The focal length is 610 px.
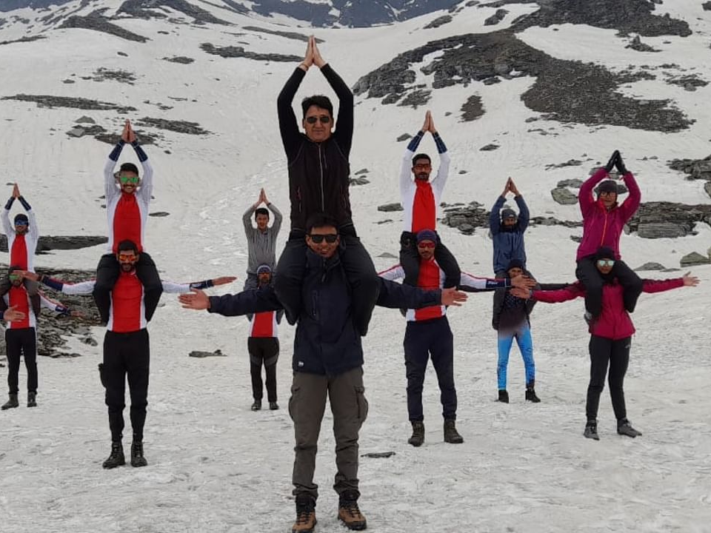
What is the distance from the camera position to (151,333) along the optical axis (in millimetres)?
16632

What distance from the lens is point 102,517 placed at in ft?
14.9

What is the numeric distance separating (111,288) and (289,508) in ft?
8.97

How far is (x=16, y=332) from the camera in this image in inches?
339

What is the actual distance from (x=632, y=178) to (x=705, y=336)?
577 centimetres

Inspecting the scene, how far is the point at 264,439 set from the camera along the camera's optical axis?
22.9 ft

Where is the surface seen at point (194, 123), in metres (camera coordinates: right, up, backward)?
(-15.92, 14.09, -59.09)

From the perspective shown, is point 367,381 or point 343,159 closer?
point 343,159

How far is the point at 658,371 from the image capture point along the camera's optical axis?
10095 millimetres

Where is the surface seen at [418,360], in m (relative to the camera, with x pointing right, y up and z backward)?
(0.66, -0.99, -6.50)

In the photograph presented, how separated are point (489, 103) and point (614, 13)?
35.2 meters

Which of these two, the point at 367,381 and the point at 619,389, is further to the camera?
the point at 367,381

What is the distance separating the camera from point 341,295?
14.4 ft

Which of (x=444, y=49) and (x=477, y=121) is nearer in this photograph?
(x=477, y=121)

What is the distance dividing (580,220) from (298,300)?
29.7m

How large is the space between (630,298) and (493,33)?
246 ft

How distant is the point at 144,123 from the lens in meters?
55.8

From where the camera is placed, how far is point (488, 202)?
34842mm

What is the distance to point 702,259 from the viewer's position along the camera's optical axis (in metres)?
23.6

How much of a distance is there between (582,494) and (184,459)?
3.75 m

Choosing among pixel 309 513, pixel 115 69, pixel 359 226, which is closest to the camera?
pixel 309 513

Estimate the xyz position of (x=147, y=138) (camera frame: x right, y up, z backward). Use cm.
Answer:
(-1816, 1120, -5183)

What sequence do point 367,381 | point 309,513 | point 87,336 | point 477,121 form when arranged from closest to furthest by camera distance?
1. point 309,513
2. point 367,381
3. point 87,336
4. point 477,121
